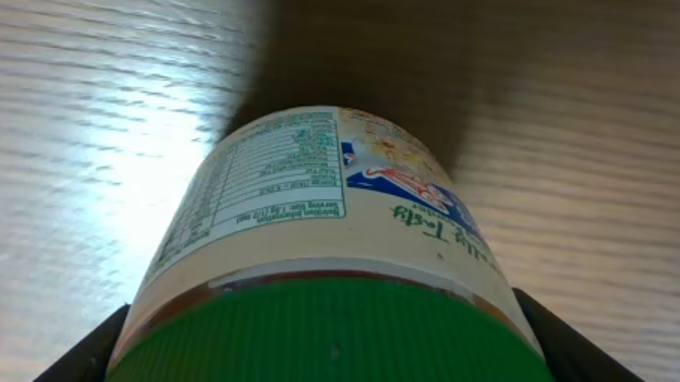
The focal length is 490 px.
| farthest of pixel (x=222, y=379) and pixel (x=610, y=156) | pixel (x=610, y=156) |
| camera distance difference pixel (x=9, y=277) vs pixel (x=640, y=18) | 24 millimetres |
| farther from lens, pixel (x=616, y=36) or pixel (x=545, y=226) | pixel (x=545, y=226) |
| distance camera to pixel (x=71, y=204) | 128 millimetres |
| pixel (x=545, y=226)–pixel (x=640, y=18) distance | 58 millimetres |
